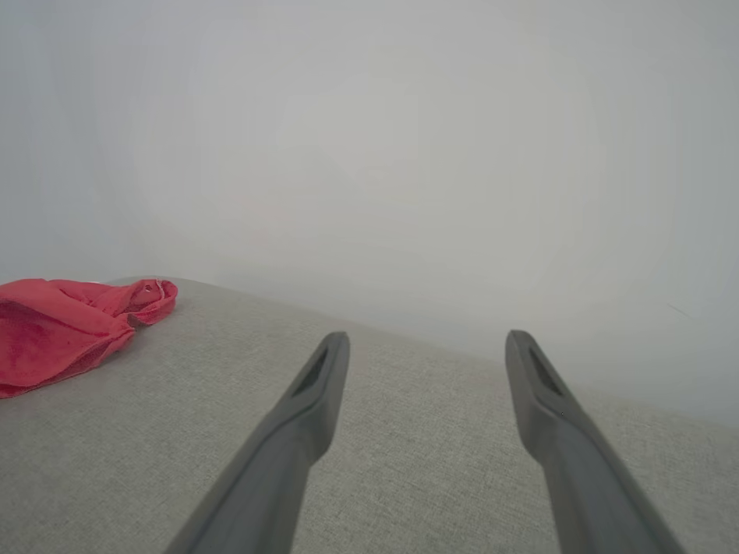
Prompt: Distance of the spot at x=630, y=431 relative to the spot at x=337, y=354? [centimetres]
Response: 26.7

Prompt: Distance from the spot at x=347, y=252 to the spot at x=65, y=64? [centimetres]
Response: 61.9

Prompt: What is the distance between the camera and the spot at x=65, y=64? [centimetres]
Response: 71.2

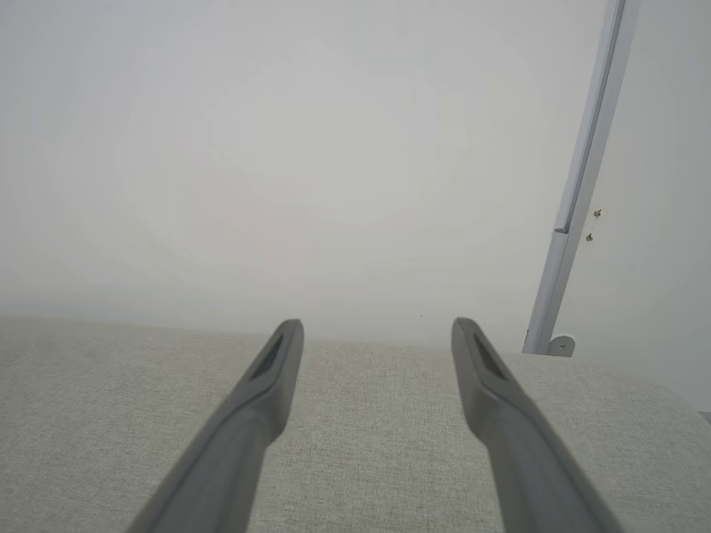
Prompt: Distance of the spot at x=409, y=124 relative to the spot at x=523, y=205? [centimetres]
Response: 19.4

Prompt: Distance from the spot at x=63, y=157 to the spot at x=95, y=364? [centimetres]
Response: 32.7

Prompt: What is the distance between the camera and the spot at x=95, y=364? [centimetres]
Response: 39.7

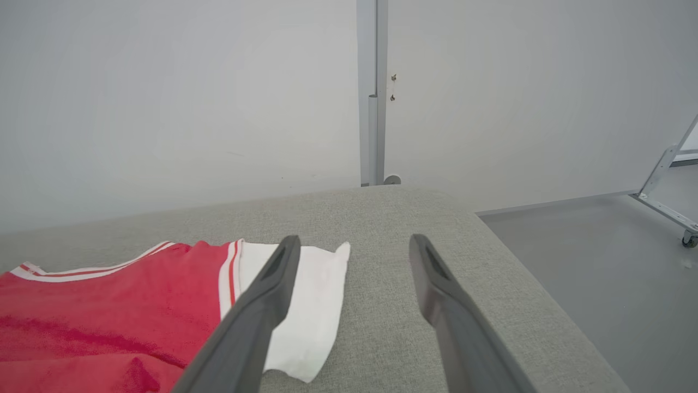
Prompt: Distance of the spot at x=416, y=173 relative to the spot at x=348, y=120? [centimetres]
Response: 26.1

Prompt: Distance from the spot at x=86, y=229 to the spot at x=113, y=64? [centimetres]
Response: 25.6

Prompt: What is the distance between the camera and the spot at x=78, y=213? [centimetres]
Response: 50.9

